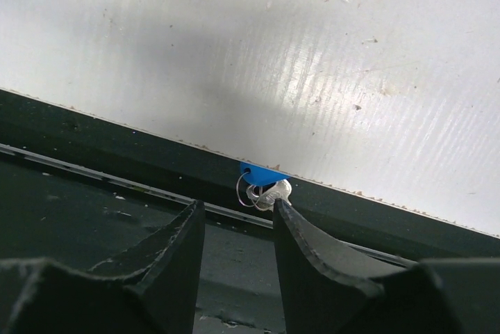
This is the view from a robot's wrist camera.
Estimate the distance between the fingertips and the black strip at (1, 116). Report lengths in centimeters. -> approximately 14.1cm
